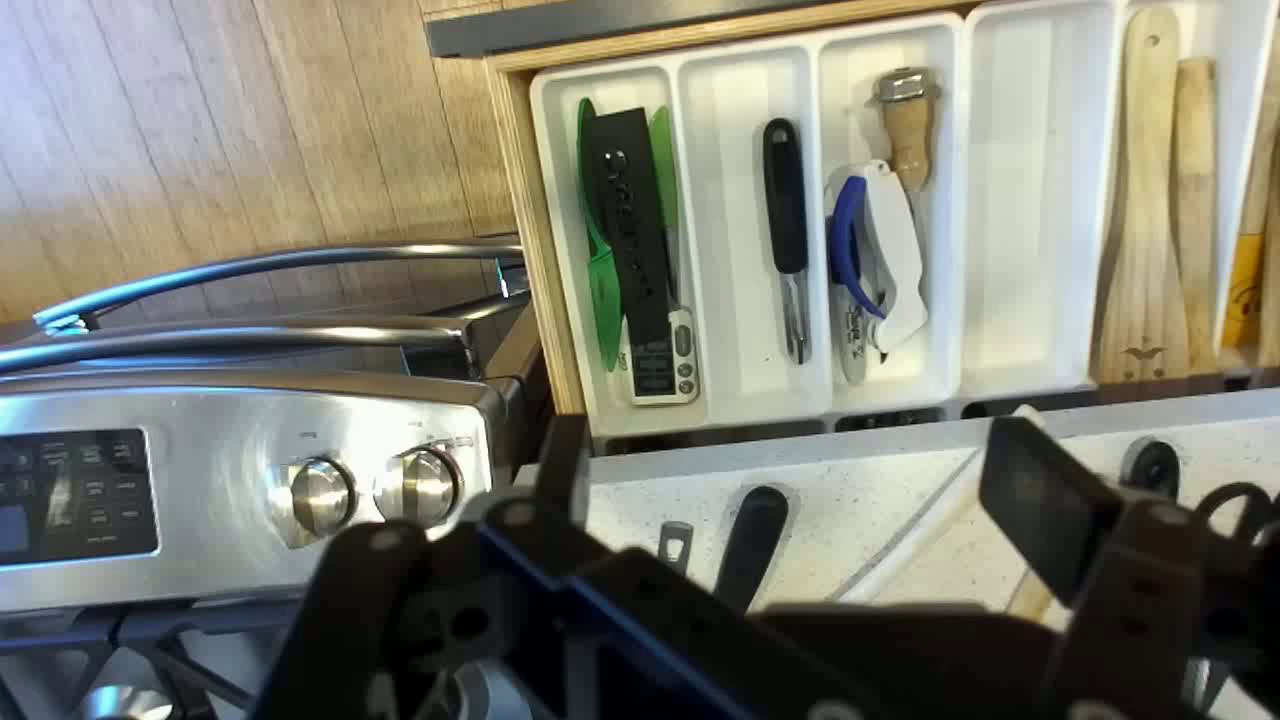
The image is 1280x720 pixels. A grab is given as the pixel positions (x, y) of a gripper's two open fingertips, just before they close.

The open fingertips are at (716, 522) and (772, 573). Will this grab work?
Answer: Yes

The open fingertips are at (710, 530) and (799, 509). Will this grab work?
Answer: Yes

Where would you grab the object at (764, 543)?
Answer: [[713, 527], [785, 546]]

